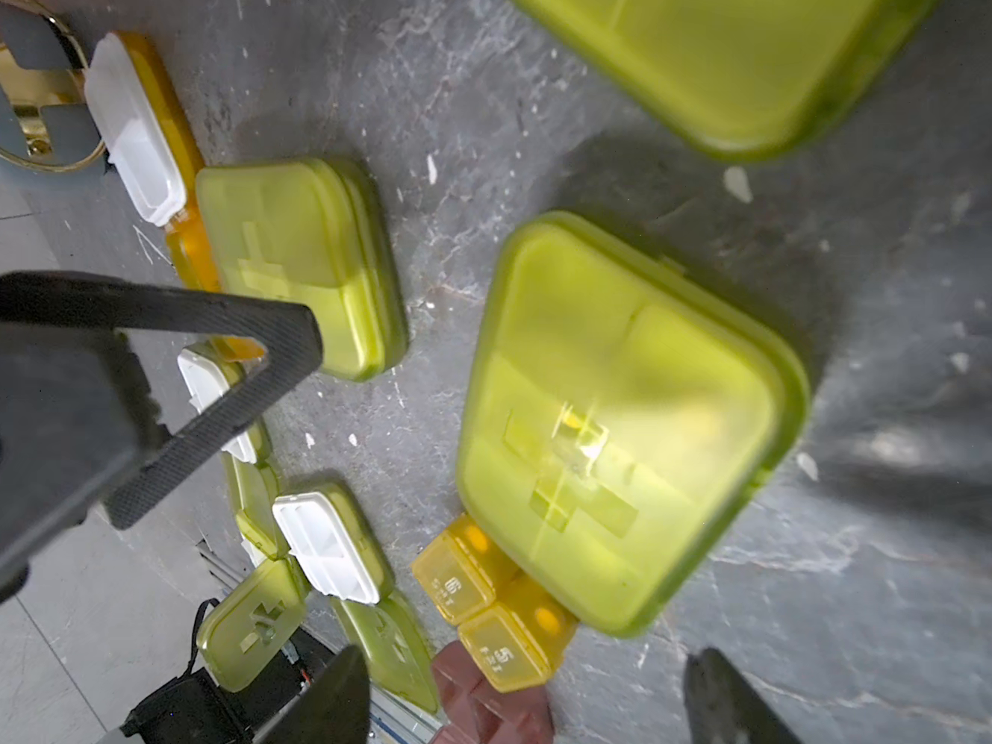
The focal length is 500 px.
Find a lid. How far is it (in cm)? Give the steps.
Position in the image: (634, 411)
Edges: (484, 321), (730, 519)
Span in pixels = √((730 − 484)² + (519 − 321)²) = 316 px
Physical span ≈ 6.9 cm
Depth = focal length × physical span / span in pixels = 500 × 6.9 / 316 = 10.9 cm
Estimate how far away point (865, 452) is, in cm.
10.0
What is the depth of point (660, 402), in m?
0.10
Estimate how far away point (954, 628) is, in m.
0.10
